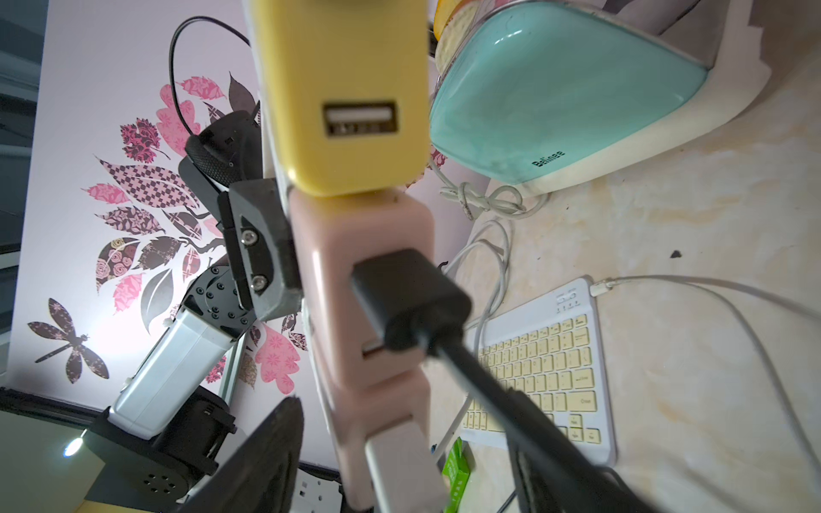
Laying a cloth over one half of the frame, left or right, which half leaves the part of the yellow keyboard at [548, 362] covered? Answer: right
Ignoring the half of the frame that the part of the yellow keyboard at [548, 362] is in, which half remains to look at, right or left? Answer: left
